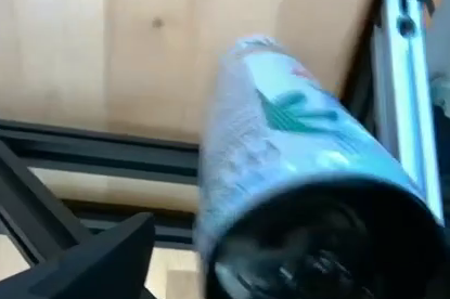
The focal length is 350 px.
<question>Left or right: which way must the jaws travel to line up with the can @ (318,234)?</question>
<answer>right</answer>
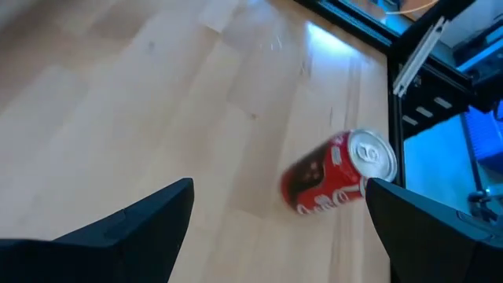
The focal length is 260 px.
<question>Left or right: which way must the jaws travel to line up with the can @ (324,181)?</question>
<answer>right</answer>
